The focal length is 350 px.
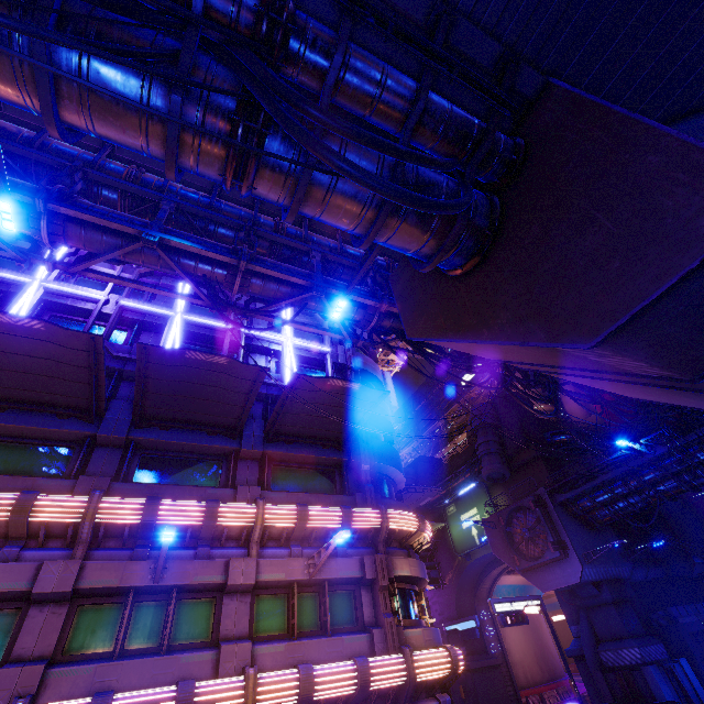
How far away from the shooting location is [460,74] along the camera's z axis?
6.57 m

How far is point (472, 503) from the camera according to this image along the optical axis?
127 feet

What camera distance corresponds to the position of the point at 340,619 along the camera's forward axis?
12.6 meters

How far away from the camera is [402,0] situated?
573cm

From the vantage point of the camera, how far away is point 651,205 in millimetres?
4621

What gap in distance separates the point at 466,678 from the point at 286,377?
127ft

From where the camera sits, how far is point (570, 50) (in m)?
6.79

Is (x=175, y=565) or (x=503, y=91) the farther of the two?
(x=175, y=565)

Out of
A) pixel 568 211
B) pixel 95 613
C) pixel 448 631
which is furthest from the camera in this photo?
pixel 448 631

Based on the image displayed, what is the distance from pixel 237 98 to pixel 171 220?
845 centimetres

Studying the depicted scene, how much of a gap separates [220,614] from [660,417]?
86.7 feet

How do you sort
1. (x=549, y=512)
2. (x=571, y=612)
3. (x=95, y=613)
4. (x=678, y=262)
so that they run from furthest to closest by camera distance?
(x=571, y=612), (x=549, y=512), (x=95, y=613), (x=678, y=262)

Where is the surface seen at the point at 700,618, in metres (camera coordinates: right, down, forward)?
(25.44, 19.49, 25.72)

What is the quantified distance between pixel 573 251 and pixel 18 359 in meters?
14.8

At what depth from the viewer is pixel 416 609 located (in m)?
14.8

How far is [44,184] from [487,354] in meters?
12.7

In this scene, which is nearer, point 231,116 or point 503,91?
point 231,116

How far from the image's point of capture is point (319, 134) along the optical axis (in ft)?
18.2

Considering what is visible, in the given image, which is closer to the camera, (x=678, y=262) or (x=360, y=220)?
(x=678, y=262)

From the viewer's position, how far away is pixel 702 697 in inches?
835

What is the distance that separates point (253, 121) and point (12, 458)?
13564 mm

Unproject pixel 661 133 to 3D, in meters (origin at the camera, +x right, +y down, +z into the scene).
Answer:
(4.13, -2.91, 4.70)

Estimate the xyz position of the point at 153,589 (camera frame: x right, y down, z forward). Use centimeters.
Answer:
(-600, 716, 1063)
